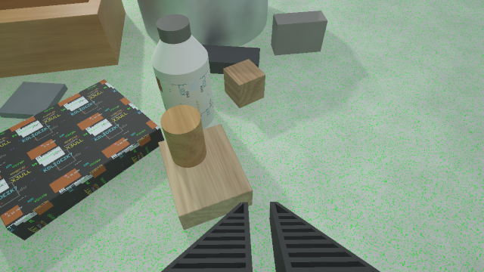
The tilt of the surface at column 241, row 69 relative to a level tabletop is 0°.
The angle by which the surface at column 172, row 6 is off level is 90°.
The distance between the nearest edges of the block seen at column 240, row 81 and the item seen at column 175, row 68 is 2.8 cm.
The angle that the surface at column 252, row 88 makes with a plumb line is 0°.
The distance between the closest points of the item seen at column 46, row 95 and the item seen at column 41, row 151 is 1.7 cm.
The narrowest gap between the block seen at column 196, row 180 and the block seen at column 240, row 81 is 5.5 cm.
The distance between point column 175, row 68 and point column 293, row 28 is 20.8 cm.
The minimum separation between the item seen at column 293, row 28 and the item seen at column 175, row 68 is 13.7 cm.
